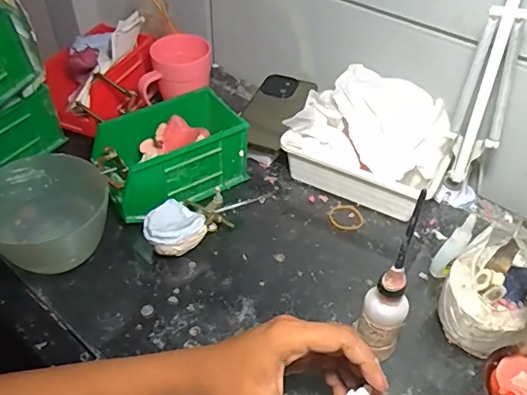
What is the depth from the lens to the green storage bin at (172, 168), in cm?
59.5
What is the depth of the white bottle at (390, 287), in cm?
40.9
